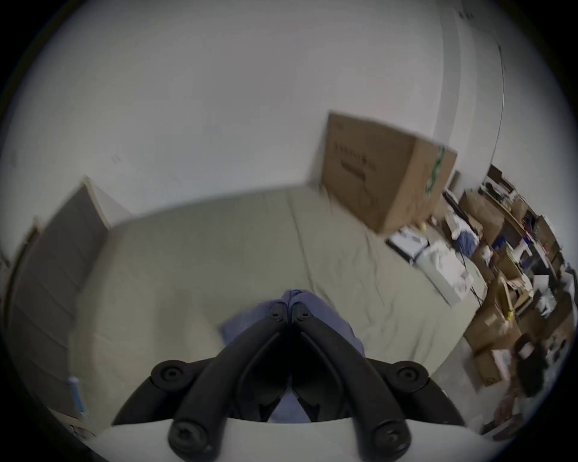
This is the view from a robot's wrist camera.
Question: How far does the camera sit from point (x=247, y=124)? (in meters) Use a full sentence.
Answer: From where the picture was taken, point (x=247, y=124) is about 0.767 metres away.

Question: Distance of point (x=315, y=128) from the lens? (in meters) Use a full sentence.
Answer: The distance from the camera to point (x=315, y=128) is 0.907 metres.

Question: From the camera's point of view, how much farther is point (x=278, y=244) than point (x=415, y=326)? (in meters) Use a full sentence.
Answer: Point (x=278, y=244) sits deeper in the scene than point (x=415, y=326), by 0.268 metres.

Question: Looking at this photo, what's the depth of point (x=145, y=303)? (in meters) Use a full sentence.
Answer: Relative to the camera, point (x=145, y=303) sits at a depth of 0.417 metres.

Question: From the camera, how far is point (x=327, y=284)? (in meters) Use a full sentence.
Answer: The distance from the camera to point (x=327, y=284) is 0.536 metres.

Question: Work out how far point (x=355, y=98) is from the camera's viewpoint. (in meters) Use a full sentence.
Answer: The distance from the camera to point (x=355, y=98) comes out to 0.839 metres.

